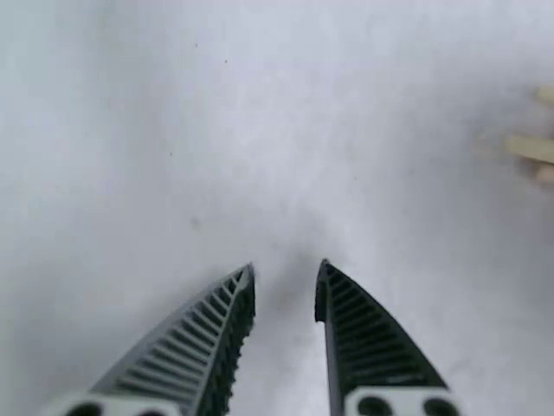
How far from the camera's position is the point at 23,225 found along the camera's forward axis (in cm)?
17.4

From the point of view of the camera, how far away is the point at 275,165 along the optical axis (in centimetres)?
15.0

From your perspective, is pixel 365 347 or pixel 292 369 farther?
pixel 292 369

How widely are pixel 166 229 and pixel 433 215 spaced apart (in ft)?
0.335

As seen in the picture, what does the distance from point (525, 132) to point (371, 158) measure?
5.0cm

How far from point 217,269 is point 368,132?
77 mm

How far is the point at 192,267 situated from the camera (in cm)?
15.6

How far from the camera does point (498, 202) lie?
0.133 metres

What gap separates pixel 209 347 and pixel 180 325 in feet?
0.035

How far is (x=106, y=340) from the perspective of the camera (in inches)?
6.45

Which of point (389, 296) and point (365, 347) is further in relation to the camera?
point (389, 296)

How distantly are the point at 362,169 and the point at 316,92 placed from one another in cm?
3.4

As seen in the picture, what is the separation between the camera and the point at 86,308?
0.546ft

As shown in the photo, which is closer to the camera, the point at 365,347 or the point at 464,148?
the point at 365,347

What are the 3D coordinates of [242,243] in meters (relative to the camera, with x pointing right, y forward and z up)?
(-0.013, 0.152, -0.013)

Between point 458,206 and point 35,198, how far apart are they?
0.567 feet

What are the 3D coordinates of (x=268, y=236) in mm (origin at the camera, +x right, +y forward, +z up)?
(-3, 150, -10)

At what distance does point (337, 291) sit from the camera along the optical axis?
0.363ft

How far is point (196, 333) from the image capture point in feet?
0.311

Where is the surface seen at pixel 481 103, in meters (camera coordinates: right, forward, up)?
(0.070, 0.135, 0.036)

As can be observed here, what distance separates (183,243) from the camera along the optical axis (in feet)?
0.516
